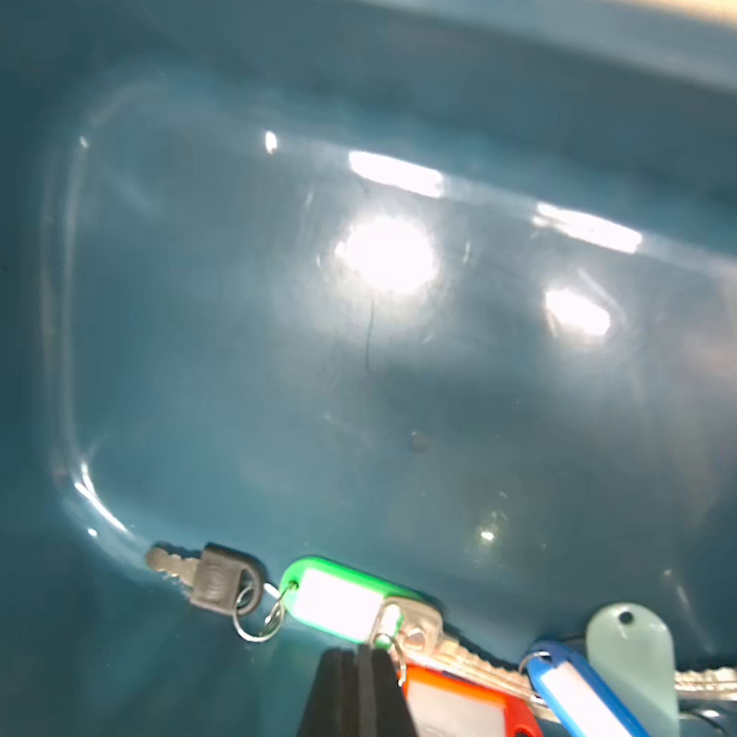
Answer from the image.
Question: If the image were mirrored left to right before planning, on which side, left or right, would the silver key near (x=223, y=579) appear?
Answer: Right.

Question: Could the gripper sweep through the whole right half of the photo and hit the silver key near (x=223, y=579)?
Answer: No.

